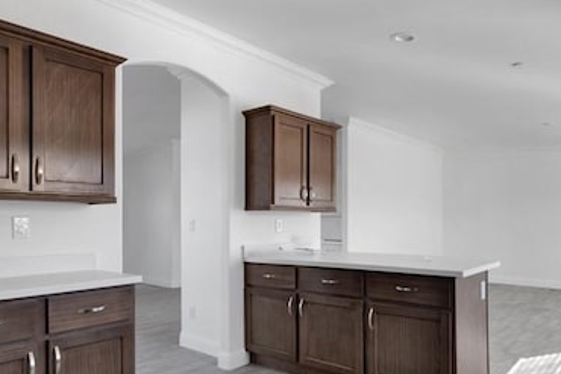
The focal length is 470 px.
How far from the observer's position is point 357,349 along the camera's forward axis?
10.4ft

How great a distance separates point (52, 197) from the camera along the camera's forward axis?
249cm

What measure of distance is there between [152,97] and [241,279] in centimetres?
354

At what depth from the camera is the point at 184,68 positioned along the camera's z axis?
3524mm

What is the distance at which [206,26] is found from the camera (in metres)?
3.53

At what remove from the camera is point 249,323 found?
12.7 feet

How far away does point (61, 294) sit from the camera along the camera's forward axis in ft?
7.37

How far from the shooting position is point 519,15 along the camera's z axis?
300 centimetres

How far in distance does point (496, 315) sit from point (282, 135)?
12.6ft

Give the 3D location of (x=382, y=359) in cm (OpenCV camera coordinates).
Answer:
(68, 115, 304)

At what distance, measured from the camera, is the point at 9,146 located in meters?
2.34

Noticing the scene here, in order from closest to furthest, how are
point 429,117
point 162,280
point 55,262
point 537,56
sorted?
point 55,262 → point 537,56 → point 429,117 → point 162,280

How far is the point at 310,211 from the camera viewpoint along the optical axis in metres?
4.22

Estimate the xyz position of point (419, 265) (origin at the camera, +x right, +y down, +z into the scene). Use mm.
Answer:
(894, 509, 2964)

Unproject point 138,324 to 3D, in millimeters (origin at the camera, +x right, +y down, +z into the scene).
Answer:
(-1621, 1602, 5494)

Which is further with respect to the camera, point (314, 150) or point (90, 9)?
point (314, 150)

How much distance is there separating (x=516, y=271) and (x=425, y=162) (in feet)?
8.44

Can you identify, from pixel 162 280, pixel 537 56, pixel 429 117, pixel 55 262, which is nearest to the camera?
pixel 55 262

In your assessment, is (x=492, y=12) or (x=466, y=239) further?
(x=466, y=239)

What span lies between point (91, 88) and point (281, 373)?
244 cm

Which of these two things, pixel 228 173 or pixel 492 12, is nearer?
pixel 492 12

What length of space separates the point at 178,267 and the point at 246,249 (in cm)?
480

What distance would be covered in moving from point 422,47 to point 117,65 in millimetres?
2246
